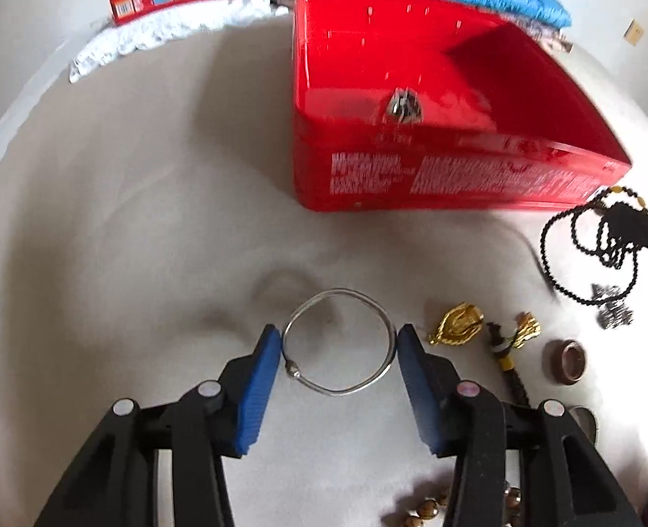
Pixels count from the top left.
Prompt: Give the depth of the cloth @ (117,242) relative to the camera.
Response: 6.3 inches

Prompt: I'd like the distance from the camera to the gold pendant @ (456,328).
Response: 5.6 inches

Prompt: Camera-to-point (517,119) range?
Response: 8.8 inches

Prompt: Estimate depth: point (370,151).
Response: 5.0 inches

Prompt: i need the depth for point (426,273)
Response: 6.2 inches

